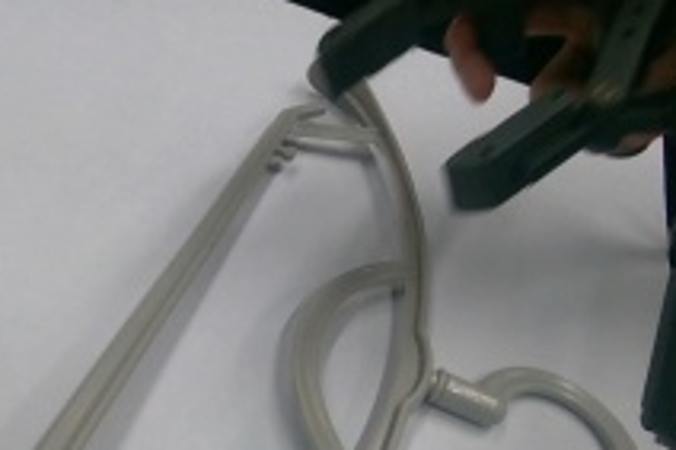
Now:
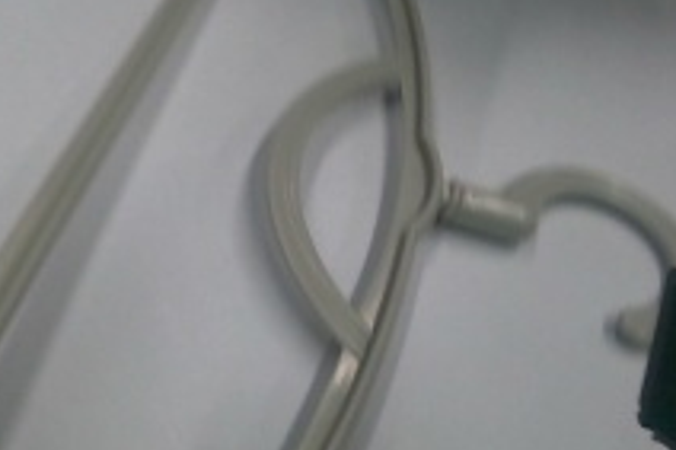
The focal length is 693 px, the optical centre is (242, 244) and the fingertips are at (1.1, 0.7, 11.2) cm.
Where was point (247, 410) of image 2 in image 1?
out of view
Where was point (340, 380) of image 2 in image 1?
out of view
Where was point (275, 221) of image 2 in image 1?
[296, 382]
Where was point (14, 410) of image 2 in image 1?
out of view
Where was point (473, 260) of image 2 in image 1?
[452, 437]
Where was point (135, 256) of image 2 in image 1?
[183, 400]
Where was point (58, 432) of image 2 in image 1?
out of view
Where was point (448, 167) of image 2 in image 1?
[437, 358]
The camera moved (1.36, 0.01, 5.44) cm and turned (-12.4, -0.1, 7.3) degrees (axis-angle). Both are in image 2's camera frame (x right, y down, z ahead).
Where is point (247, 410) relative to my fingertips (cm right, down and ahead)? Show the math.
In image 1: out of view, so can't triangulate
Depth ≈ 16.6 cm
Right of the camera = (x − centre x) × depth / focal length = (247 − 242) × 16.6 / 693 = 0.1 cm
Down from the camera = (y − centre y) × depth / focal length = (410 − 244) × 16.6 / 693 = 4.0 cm
Offset = (right, down, depth) − fingertips = (0.1, 4.0, 16.6) − (1.1, 0.7, 11.2) = (-1.0, 3.3, 5.4) cm
Between the fingers? no
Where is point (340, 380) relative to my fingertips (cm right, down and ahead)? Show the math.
In image 1: out of view, so can't triangulate
Depth ≈ 17.4 cm
Right of the camera = (x − centre x) × depth / focal length = (340 − 242) × 17.4 / 693 = 2.5 cm
Down from the camera = (y − centre y) × depth / focal length = (380 − 244) × 17.4 / 693 = 3.4 cm
Offset = (right, down, depth) − fingertips = (2.5, 3.4, 17.4) − (1.1, 0.7, 11.2) = (1.4, 2.7, 6.2) cm
Between the fingers? no
